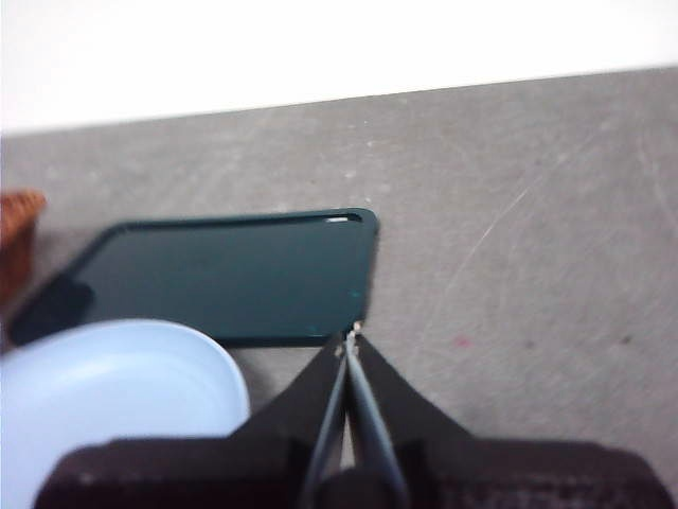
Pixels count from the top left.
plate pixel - [118, 393]
